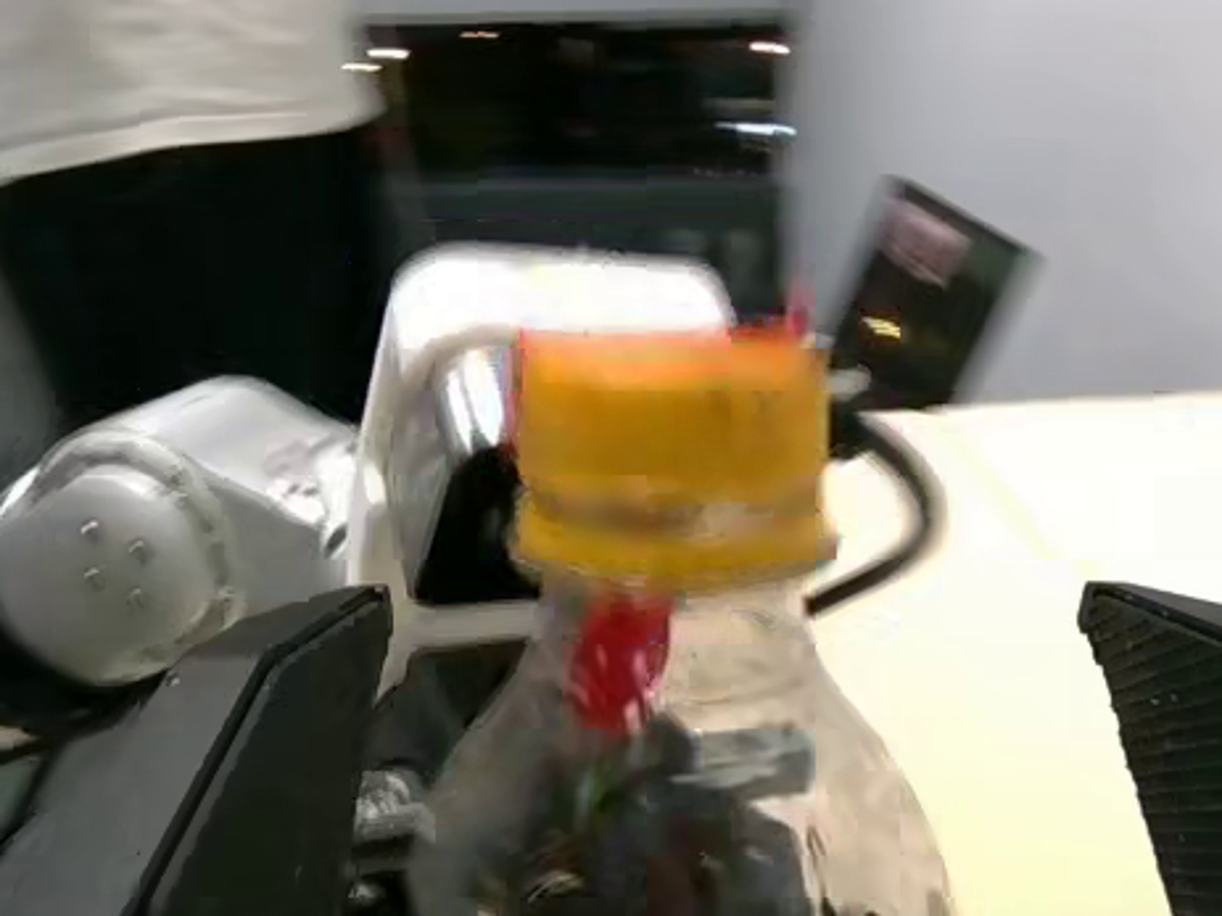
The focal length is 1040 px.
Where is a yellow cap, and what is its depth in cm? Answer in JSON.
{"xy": [674, 458], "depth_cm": 7.7}
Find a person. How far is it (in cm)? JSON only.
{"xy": [122, 125], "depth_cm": 84.4}
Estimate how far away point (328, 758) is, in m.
0.085
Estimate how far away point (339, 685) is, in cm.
8.8
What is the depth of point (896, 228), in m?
0.970
